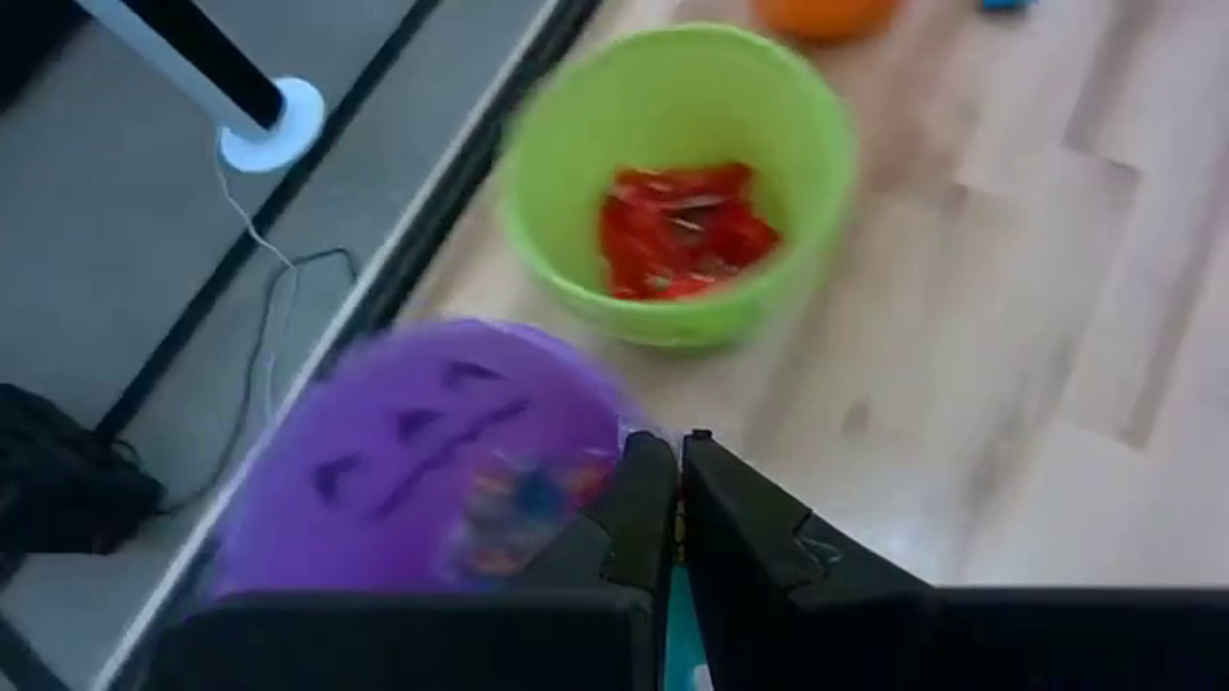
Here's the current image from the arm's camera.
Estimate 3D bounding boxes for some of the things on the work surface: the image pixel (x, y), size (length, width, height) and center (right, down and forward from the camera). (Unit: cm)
1. green bowl: [682, 95], [14.9, 14.8, 11.5], [3.4, -6.2, 32.1] cm

